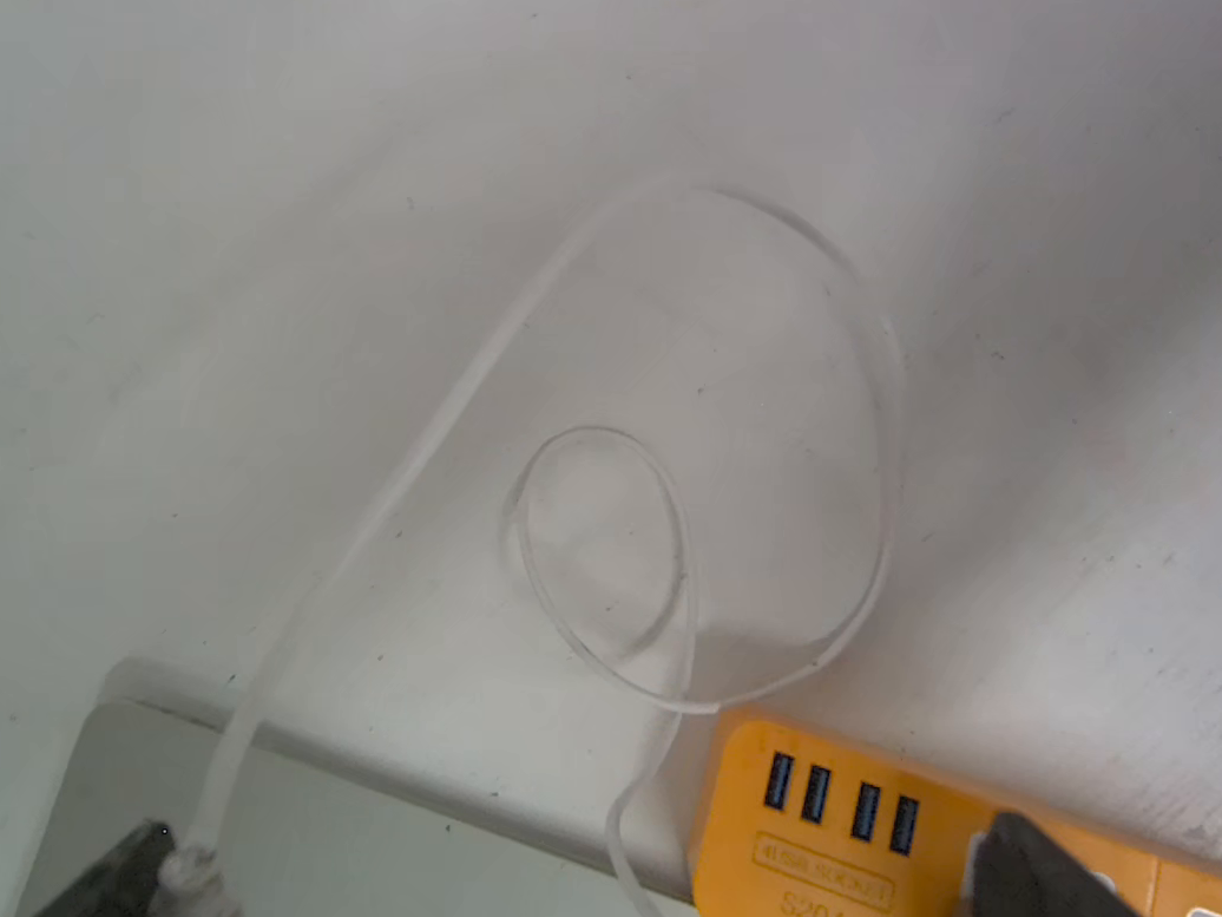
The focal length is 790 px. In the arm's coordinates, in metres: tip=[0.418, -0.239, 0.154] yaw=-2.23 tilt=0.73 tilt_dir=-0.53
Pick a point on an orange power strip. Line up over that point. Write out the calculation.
Orange power strip: pixel (835, 839)
Where the gripper would land: (643, 724)
Offset right in the picture ≈ 0.048 m
Offset up in the picture ≈ -0.021 m
Picture right, in the arm's axes = (cos(yaw), sin(yaw)) = (cos(-2.23), sin(-2.23)) = (-0.612, -0.790)
Picture up, in the arm's axes = (-sin(yaw), cos(yaw)) = (0.790, -0.612)
Move = offset right · picture right + offset up · picture up = 0.048 · (-0.612, -0.790) + (-0.021) · (0.790, -0.612) = (-0.046, -0.025) m
Target = tip + move = (0.418, -0.239) + (-0.046, -0.025) = (0.372, -0.264) m
Length of the move = √((-0.046)² + (-0.025)²) = 0.052 m
Lined up to begin with (within 0.02 m)? 0.052 ≥ 0.02, so no
